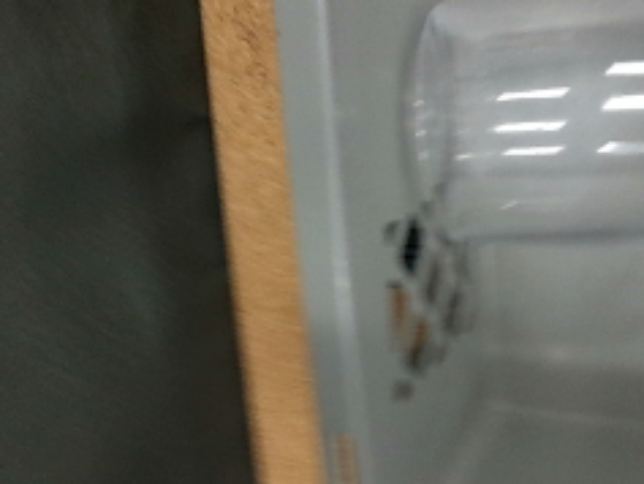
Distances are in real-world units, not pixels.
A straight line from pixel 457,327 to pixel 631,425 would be 81 millimeters long.
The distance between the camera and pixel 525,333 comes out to 331 millimeters.
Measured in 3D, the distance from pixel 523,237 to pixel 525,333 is 75 millimeters.
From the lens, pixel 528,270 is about 323 millimeters away.
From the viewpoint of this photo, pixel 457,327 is 309 millimeters away.
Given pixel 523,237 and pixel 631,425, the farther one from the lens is pixel 631,425.
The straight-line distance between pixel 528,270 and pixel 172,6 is 209 millimeters.
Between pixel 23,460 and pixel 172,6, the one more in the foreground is pixel 23,460.
